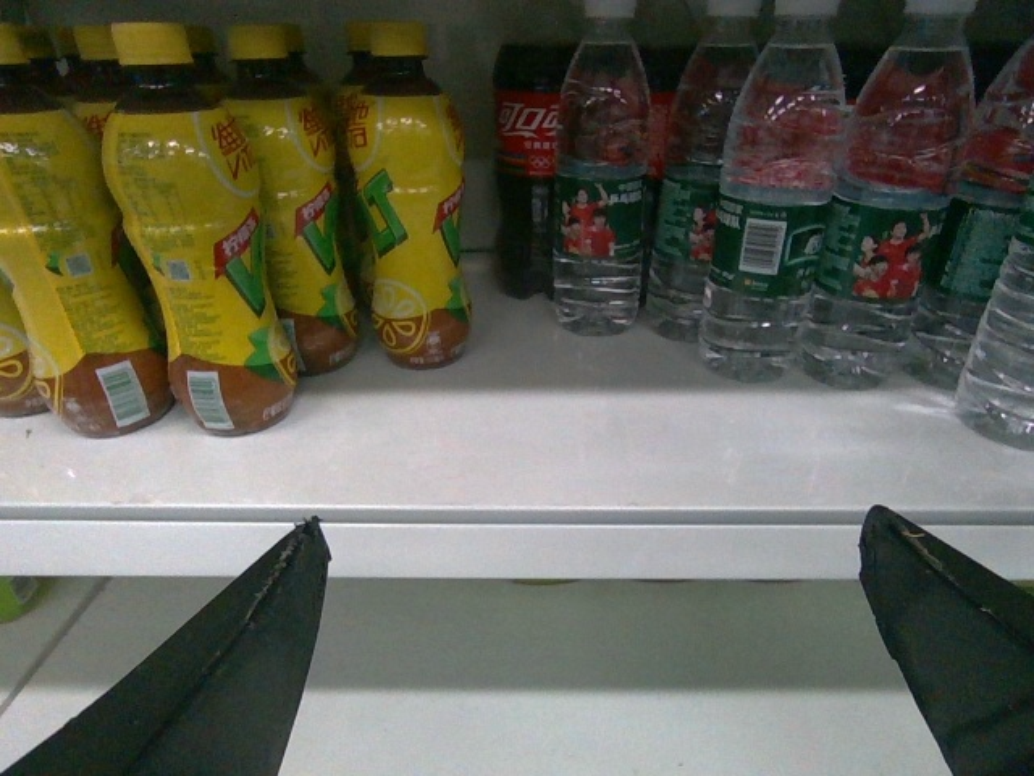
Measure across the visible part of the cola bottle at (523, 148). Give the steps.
True size ~ 19.0 cm
Opposite edges: (508, 294), (536, 38)
Size in pixels = sqrt((536 - 508)**2 + (294 - 38)**2) = 258 px
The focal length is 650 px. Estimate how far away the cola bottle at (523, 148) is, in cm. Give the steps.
Distance = focal length * true size / size in pixels = 650 * 19.0 / 258 = 47.9 cm
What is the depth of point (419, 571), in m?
0.319
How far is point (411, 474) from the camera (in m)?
0.340
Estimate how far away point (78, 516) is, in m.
0.318
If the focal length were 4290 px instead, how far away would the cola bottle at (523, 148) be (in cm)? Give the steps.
Distance = focal length * true size / size in pixels = 4290 * 19.0 / 258 = 315.9 cm
